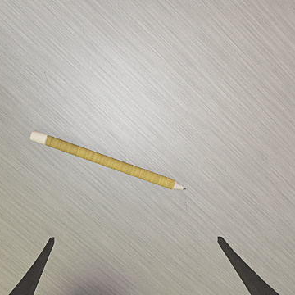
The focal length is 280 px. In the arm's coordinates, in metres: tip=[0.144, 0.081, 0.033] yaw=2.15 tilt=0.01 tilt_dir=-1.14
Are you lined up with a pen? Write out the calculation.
Pen: at (105, 161)
Going straight down, the gripper lands at: (132, 204)
Offset right in the image ≈ -0.021 m
Offset up in the image ≈ 0.040 m
Image right, in the arm's axes = (cos(yaw), sin(yaw)) = (cos(2.15), sin(2.15)) = (-0.547, 0.837)
Image up, in the arm's axes = (-sin(yaw), cos(yaw)) = (-0.837, -0.547)
Move = offset right * image right + offset up * image up = -0.021 * (-0.547, 0.837) + 0.040 * (-0.837, -0.547) = (-0.022, -0.039) m
Target = tip + move = (0.144, 0.081) + (-0.022, -0.039) = (0.122, 0.042) m
Distance to move = sqrt((-0.022)^2 + (-0.039)^2) = 0.045 m
Lined up (within 0.02 m)? 0.045 >= 0.02, so no
